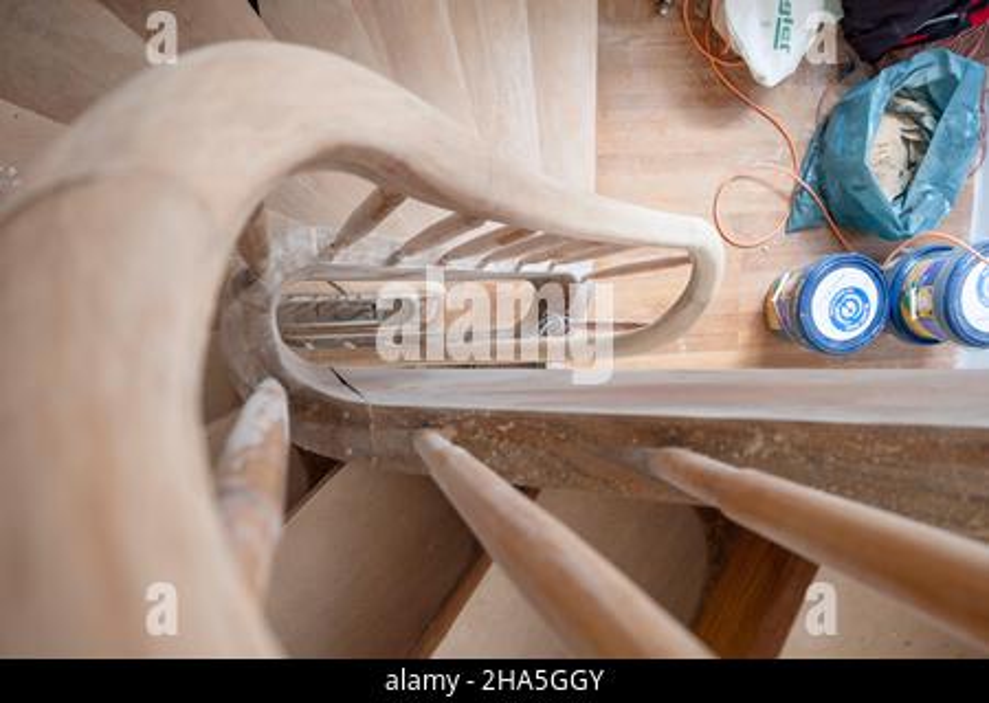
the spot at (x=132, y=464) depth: 0.568 m
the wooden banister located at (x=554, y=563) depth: 0.737 m
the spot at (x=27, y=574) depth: 0.551 m
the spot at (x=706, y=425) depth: 0.991 m
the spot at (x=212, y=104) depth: 0.679 m
